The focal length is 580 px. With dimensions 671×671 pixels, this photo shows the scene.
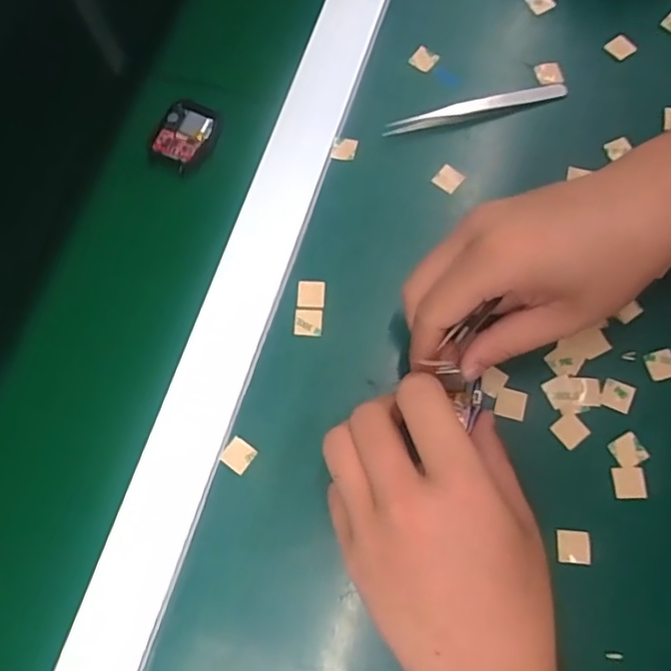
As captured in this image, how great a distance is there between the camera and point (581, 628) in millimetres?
283

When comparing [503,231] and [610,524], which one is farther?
[610,524]

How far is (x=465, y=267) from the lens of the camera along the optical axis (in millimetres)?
260

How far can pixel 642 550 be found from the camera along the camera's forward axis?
0.293 m

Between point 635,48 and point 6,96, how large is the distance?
0.887m

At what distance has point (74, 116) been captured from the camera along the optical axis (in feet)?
3.114

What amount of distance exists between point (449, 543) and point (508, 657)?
0.162 ft

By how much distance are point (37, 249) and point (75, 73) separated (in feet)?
0.997

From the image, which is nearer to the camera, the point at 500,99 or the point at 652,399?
the point at 652,399

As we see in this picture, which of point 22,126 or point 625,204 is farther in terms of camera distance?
point 22,126

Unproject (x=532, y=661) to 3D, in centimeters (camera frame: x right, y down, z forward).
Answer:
(7.7, 12.7, 22.8)

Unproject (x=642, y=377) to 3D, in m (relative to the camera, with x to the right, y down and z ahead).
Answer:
(0.168, 0.023, 0.319)

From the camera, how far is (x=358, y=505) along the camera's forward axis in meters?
0.249

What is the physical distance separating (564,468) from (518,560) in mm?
89

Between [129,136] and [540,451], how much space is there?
92.3cm

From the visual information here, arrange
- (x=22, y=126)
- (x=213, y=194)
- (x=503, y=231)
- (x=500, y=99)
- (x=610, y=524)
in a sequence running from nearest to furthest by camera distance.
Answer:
(x=503, y=231), (x=610, y=524), (x=500, y=99), (x=22, y=126), (x=213, y=194)

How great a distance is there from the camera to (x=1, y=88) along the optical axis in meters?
0.884

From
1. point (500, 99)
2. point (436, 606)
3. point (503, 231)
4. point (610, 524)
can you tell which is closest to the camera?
point (436, 606)

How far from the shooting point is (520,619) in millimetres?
229

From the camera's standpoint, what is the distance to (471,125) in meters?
0.369

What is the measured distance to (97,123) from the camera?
3.177 feet

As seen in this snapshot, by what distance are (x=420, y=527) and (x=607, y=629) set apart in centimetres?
13.1

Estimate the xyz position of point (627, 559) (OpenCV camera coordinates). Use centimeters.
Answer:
(14.6, 11.2, 29.2)
